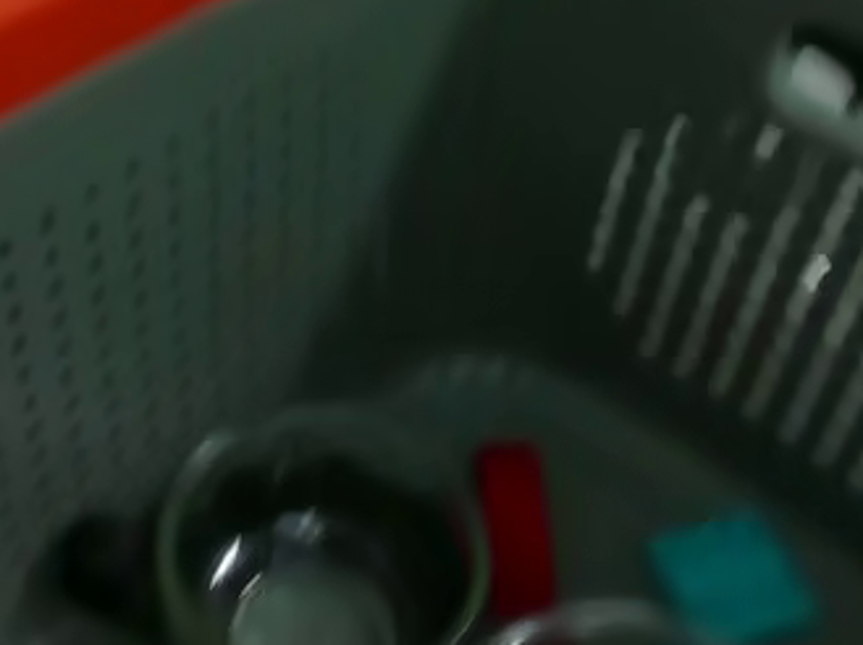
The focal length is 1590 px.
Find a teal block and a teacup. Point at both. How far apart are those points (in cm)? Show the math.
Teal block: pixel (730, 572), depth ≈ 39.7 cm
Teacup: pixel (308, 593), depth ≈ 39.6 cm
Difference in the image plane ≈ 10.5 cm
Depth difference = 39.7 - 39.6 = 0.1 cm
Distance = sqrt(difference in the image plane^2 + depth difference^2) = sqrt(10.5^2 + 0.1^2) = 10.5 cm
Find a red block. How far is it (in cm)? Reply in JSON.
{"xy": [515, 525], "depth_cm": 40.2}
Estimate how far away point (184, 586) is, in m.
0.37
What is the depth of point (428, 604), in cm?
39.0
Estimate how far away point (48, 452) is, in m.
0.34
